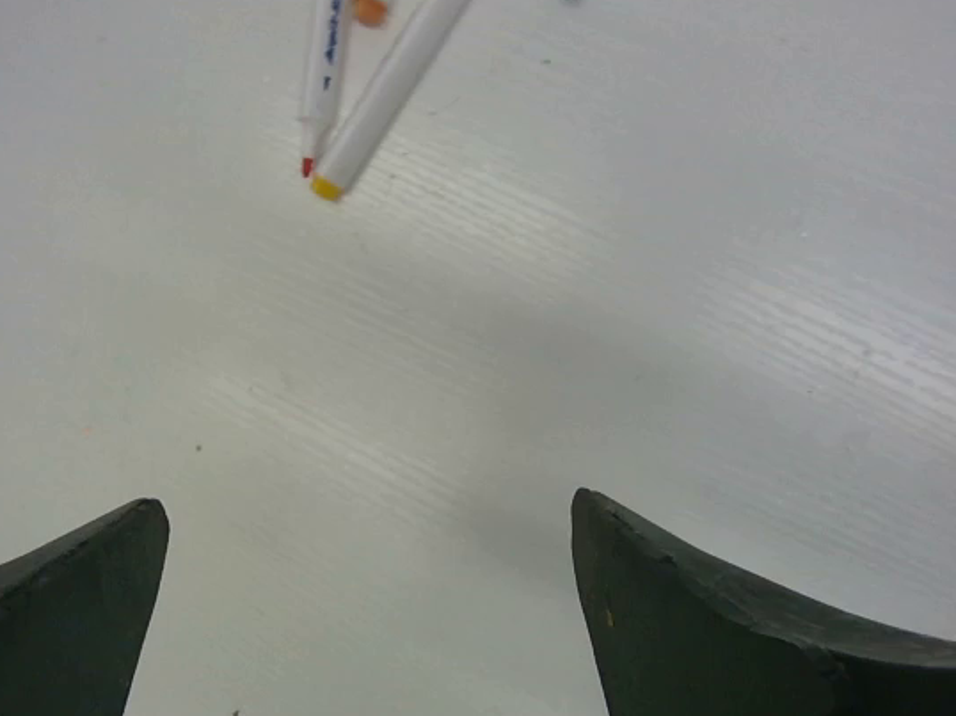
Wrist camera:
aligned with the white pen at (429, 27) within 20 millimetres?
No
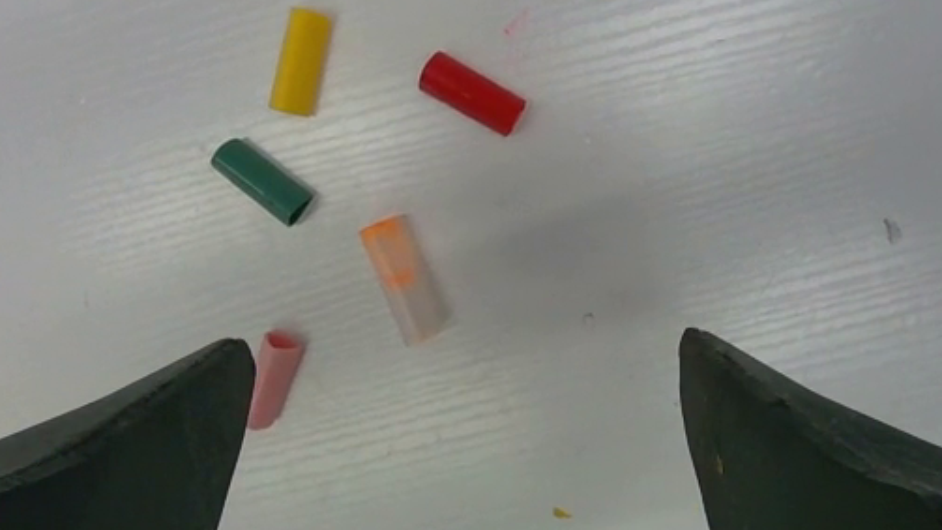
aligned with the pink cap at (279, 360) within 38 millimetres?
No
